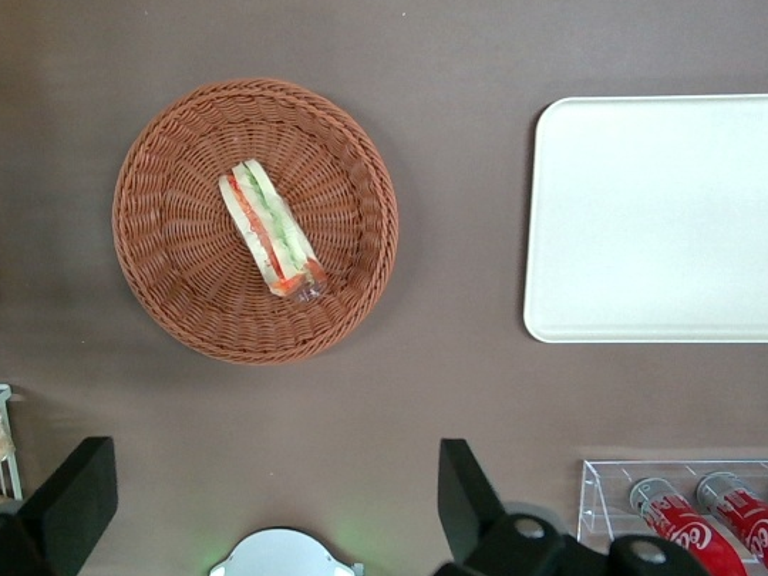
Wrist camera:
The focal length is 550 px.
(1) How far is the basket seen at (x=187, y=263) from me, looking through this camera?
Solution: around 61.6 cm
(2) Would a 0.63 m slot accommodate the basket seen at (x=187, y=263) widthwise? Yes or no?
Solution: yes
